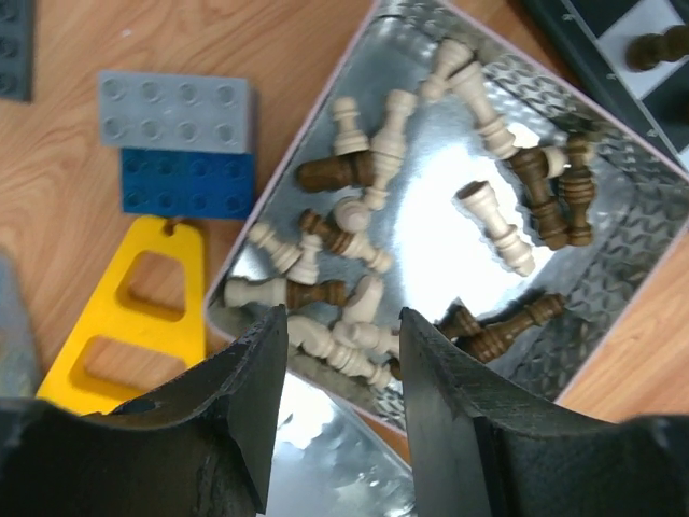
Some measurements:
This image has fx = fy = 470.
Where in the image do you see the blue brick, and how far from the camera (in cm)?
<187, 183>, 22.5 cm
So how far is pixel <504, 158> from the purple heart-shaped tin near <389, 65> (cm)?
Purple heart-shaped tin not found.
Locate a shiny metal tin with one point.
<627, 214>
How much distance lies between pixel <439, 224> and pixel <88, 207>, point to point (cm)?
18.7 cm.
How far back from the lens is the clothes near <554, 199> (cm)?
Can't see any clothes.
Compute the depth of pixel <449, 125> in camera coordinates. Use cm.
24.0 cm.
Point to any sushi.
Not found.
